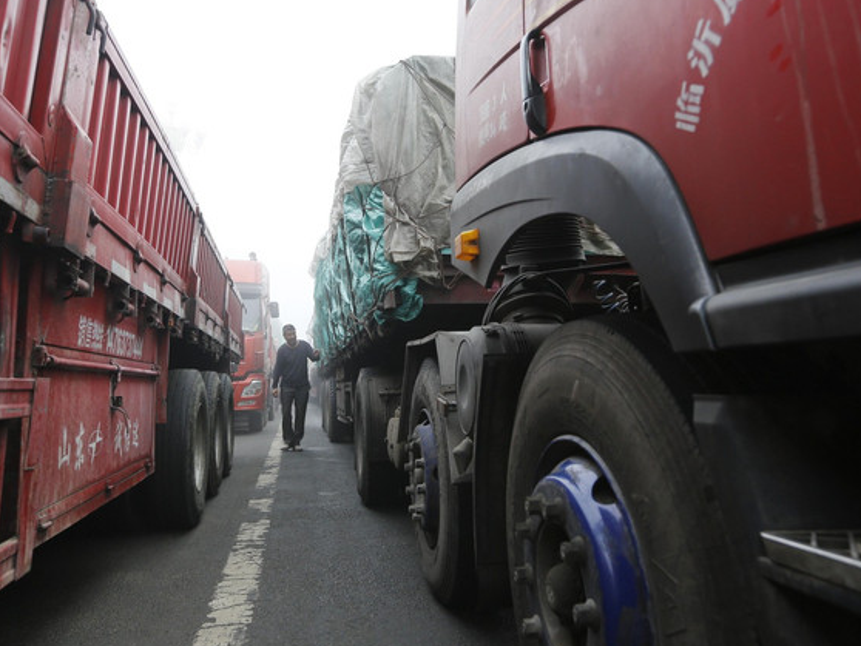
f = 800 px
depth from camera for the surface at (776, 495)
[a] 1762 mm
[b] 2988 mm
[a]
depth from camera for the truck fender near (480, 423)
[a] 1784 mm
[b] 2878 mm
[b]
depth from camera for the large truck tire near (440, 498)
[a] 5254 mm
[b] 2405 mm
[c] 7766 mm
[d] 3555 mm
[d]
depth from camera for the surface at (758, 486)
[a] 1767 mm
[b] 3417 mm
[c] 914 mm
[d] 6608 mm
[a]
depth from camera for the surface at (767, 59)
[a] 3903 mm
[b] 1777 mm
[b]
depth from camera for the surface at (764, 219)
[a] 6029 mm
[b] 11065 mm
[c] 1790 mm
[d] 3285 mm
[c]
